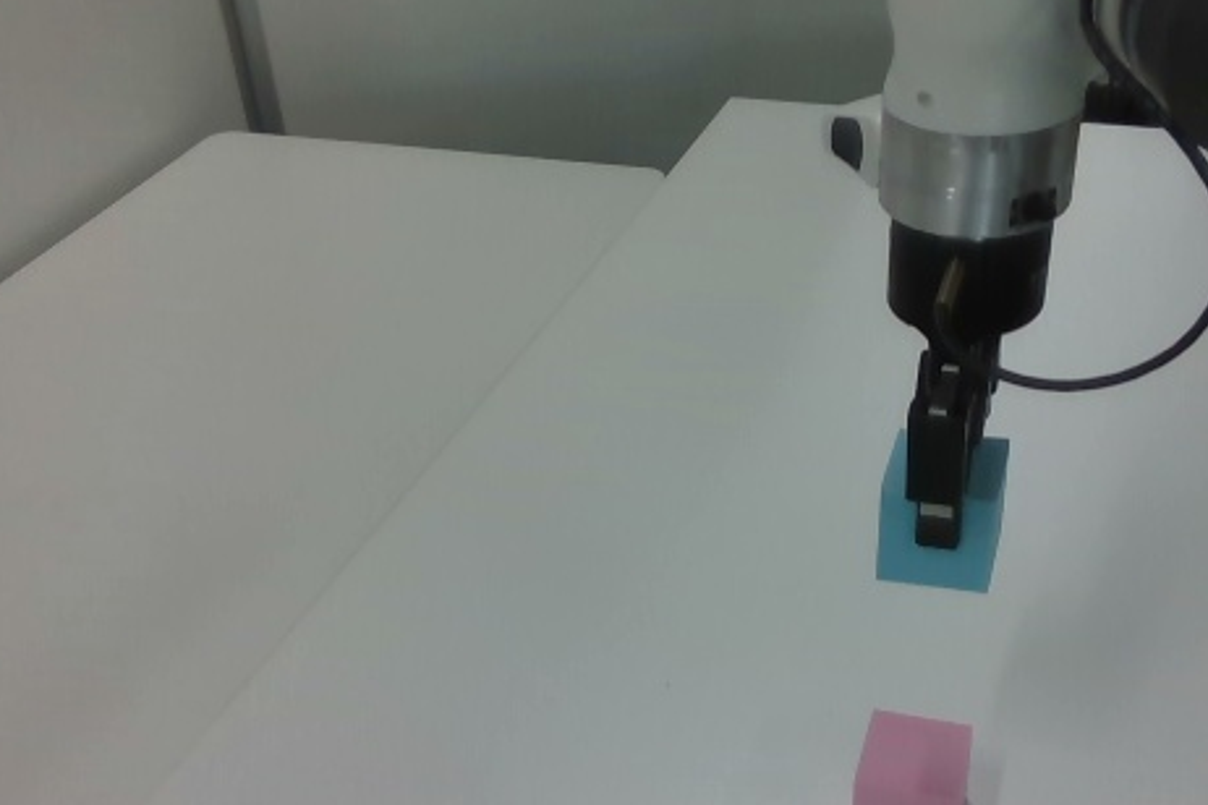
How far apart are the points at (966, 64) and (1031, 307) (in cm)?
13.0
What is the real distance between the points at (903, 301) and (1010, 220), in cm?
7.0
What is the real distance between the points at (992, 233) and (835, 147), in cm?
11.1
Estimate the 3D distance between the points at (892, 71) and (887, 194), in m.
0.055
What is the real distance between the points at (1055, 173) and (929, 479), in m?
0.158
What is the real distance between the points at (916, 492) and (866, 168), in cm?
15.6
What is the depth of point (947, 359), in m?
0.753
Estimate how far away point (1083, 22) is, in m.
0.670
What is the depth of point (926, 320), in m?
0.747
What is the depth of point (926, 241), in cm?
73.4
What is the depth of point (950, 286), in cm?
73.1
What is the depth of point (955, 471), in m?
0.757
